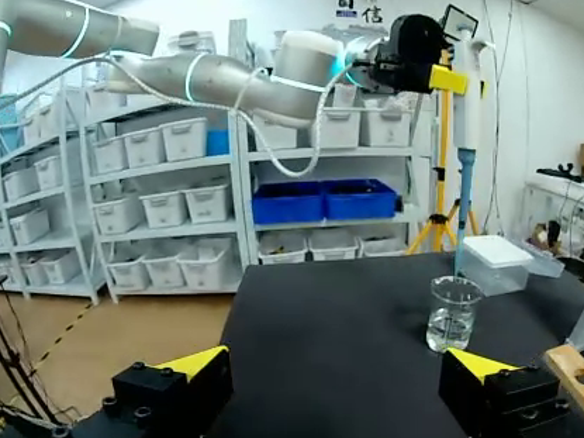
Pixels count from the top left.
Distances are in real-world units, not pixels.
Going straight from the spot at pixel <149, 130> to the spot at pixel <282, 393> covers 182cm.
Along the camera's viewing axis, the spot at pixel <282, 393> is 28cm out.
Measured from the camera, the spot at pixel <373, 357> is 32cm away.
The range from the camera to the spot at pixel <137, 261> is 186cm.
